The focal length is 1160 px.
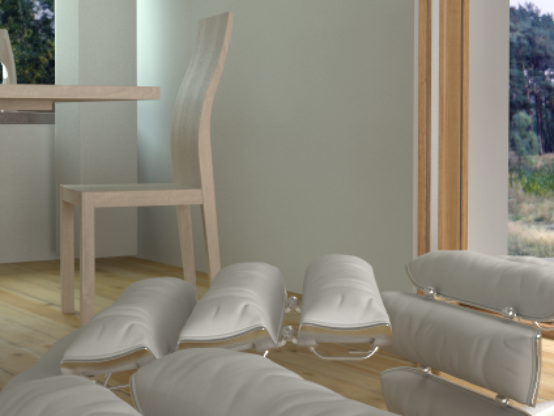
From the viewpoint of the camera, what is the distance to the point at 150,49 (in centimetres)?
540

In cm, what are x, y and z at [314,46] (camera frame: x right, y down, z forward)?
(14, -60, 429)

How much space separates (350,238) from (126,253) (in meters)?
1.44

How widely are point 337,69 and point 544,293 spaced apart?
2.23 meters

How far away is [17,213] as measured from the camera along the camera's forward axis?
5391mm

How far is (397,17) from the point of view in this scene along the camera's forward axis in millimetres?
3871

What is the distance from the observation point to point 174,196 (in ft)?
12.3

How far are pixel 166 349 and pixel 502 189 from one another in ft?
8.47

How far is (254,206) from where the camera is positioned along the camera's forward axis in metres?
4.69

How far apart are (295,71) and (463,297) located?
2.24 m

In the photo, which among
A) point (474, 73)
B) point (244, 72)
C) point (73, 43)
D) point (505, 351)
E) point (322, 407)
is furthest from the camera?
point (73, 43)

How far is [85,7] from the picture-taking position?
199 inches

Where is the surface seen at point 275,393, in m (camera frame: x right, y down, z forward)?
(0.00, 0.16, 1.02)

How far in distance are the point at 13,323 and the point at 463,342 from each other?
2.08m

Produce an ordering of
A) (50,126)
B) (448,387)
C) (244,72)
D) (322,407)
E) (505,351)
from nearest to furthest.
(322,407) < (505,351) < (448,387) < (244,72) < (50,126)

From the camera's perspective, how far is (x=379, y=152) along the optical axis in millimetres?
3988

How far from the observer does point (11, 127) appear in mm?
5346

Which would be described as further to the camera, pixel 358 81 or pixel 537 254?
pixel 537 254

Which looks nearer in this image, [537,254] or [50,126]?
[50,126]

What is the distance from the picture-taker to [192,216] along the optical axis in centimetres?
512

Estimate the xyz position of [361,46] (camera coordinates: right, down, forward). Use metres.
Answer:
(0.30, -0.57, 4.05)

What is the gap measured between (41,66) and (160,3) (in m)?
0.88

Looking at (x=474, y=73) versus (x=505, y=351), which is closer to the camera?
(x=505, y=351)
